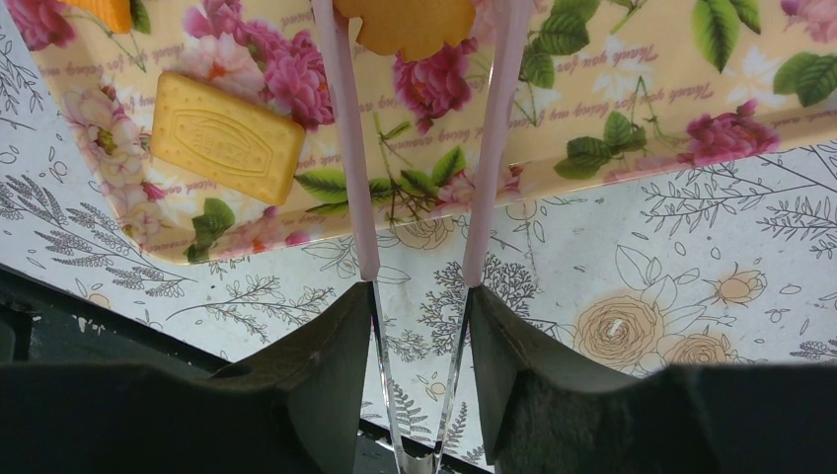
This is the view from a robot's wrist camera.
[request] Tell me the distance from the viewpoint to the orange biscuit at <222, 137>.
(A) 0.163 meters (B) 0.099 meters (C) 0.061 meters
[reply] (A) 0.163 meters
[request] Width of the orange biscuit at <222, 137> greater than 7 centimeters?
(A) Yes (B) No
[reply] (B) No
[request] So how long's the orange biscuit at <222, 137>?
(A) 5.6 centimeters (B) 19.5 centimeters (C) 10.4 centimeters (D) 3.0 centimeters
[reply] (A) 5.6 centimeters
